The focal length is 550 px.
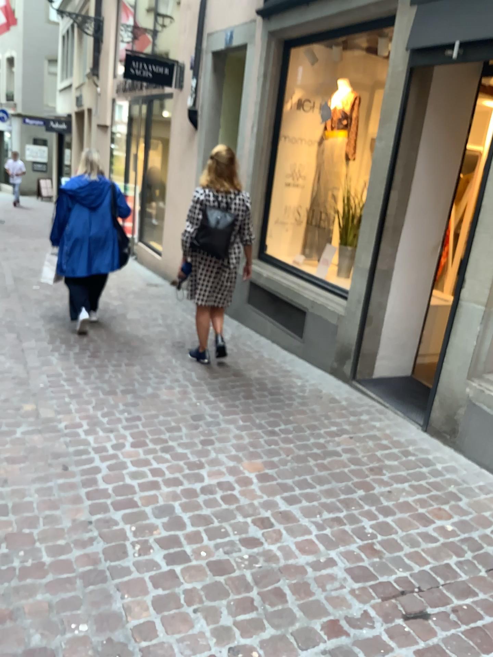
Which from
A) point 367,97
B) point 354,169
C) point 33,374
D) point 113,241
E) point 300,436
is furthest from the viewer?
point 113,241

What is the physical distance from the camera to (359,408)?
3.62 metres

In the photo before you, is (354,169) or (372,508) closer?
(372,508)

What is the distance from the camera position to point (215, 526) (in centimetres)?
230

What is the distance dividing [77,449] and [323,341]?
215cm

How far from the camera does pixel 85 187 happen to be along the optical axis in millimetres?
4684

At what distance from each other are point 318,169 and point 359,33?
1.20 meters

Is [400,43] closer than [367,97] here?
Yes

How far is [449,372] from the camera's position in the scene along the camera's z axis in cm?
318

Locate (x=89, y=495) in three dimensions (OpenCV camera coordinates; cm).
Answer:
(-69, 77, 245)

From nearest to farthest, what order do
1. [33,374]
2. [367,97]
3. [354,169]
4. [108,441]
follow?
[108,441] → [33,374] → [367,97] → [354,169]

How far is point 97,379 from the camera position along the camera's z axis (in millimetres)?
3809

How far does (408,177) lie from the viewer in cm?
367

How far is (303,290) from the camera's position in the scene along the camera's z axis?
4.65 meters

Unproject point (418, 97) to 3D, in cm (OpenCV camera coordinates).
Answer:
(110, -142, 351)

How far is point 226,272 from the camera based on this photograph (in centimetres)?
409

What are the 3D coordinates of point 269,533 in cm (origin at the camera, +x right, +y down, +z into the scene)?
(10, 87, 228)

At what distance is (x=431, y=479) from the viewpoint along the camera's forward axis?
2.79 metres

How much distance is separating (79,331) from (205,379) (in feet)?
5.06

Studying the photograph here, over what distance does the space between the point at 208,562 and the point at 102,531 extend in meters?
0.45

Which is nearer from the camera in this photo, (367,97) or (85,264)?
(367,97)

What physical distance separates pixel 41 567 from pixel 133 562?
325 mm

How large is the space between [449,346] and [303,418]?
97 cm
